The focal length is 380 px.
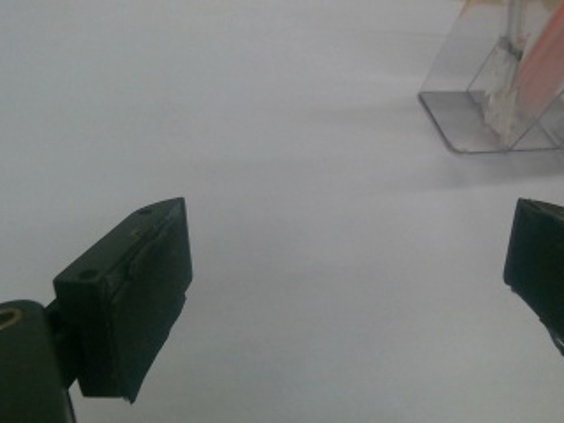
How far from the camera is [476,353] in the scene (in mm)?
156

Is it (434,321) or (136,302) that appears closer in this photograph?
(136,302)

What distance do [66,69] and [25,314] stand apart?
0.645 feet

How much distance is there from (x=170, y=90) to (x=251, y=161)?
0.068 m

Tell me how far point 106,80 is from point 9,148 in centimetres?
6.3

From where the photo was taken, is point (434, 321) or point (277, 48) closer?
point (434, 321)

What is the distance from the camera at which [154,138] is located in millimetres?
200

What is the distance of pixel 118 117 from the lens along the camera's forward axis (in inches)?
8.04

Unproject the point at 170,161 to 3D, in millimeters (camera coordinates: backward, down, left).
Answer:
(-193, -25, 55)

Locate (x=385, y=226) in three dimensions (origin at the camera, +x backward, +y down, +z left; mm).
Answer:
(-189, 8, -52)

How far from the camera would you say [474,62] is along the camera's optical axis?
218mm

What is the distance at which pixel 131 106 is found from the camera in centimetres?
21.0

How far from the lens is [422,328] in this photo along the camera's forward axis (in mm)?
160

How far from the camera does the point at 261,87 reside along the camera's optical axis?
23.6 centimetres

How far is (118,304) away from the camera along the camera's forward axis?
2.61 inches

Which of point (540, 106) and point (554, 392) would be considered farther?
point (540, 106)

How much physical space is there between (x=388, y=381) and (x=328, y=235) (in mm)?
68

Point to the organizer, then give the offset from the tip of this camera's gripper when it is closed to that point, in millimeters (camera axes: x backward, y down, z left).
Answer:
(462, 115), offset (-137, -66, -103)
